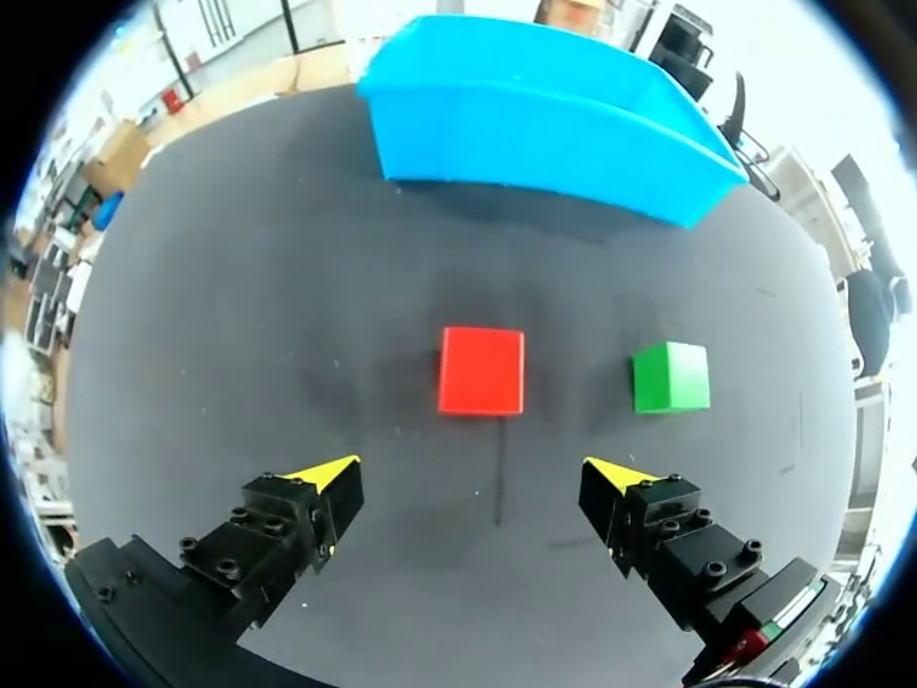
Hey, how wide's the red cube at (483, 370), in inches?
1.2
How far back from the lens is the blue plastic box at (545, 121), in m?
0.111
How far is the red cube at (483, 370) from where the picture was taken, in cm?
10.5
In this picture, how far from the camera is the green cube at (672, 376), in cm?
11.2
